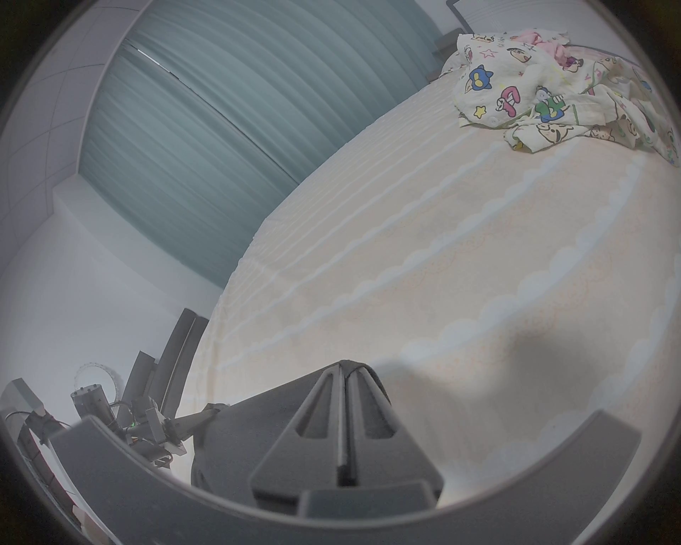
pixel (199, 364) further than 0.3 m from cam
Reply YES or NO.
YES.
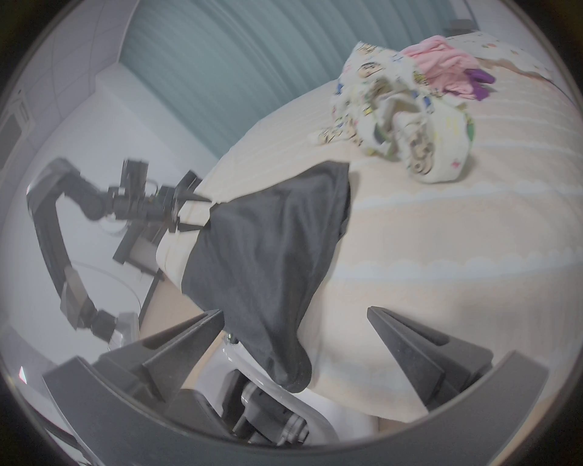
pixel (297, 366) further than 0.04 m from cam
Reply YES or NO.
YES.
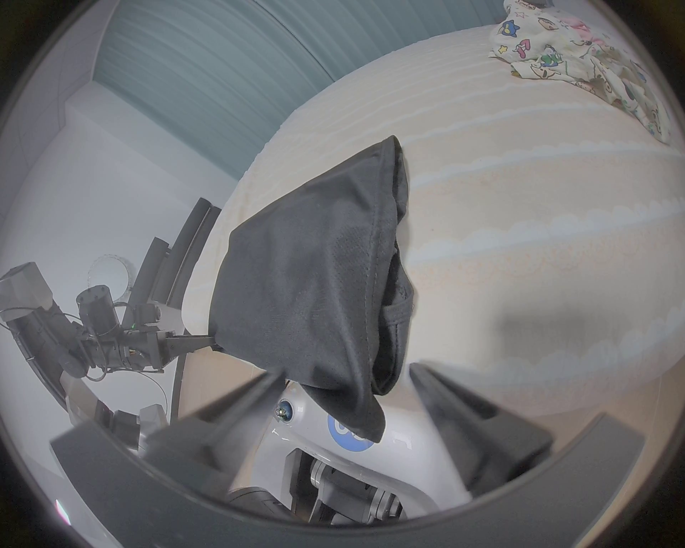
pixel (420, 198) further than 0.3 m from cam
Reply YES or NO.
NO.
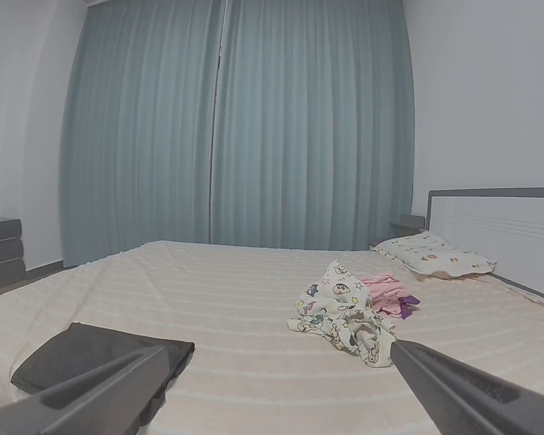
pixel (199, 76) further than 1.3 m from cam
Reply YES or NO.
YES.
